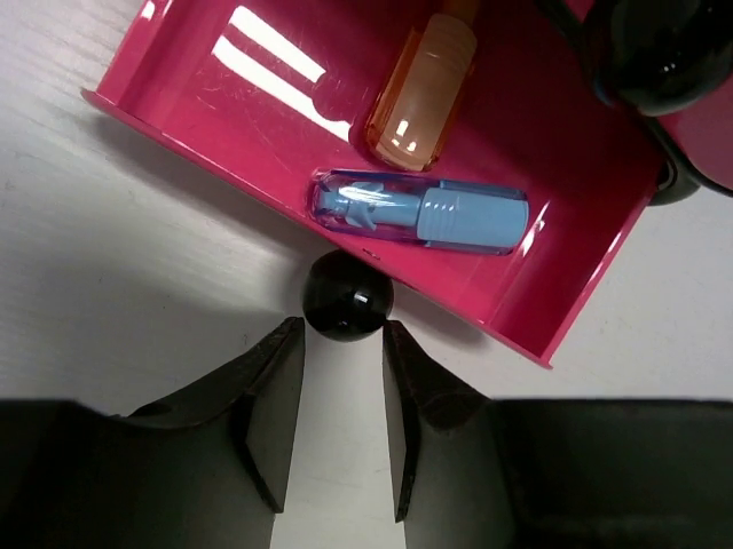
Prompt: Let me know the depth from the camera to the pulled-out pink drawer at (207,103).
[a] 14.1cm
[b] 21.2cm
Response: a

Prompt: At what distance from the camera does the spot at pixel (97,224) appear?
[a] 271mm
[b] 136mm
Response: b

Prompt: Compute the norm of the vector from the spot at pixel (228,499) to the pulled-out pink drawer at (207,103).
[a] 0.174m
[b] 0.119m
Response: b

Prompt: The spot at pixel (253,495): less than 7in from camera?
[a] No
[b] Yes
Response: b

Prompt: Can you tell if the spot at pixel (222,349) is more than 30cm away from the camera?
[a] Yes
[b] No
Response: b

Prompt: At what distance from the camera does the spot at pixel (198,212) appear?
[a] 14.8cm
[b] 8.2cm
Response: a

